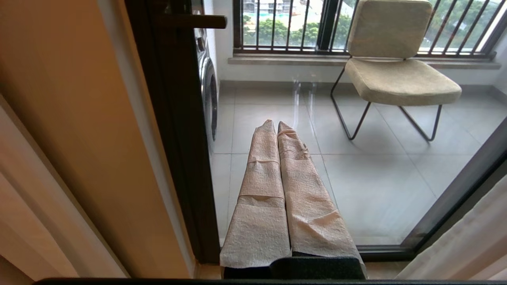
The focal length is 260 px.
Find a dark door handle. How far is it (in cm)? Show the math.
Location: (198, 20)
Edges: (155, 20), (227, 22)
Apparent size = sqrt((227 - 155)^2 + (22 - 20)^2) = 72 px
Actual size ≈ 11.5 cm
Depth = focal length * actual size / apparent size = 260 * 11.5 / 72 = 41.5 cm
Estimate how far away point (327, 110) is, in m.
1.873
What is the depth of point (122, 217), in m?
0.680
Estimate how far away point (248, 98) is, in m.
1.939
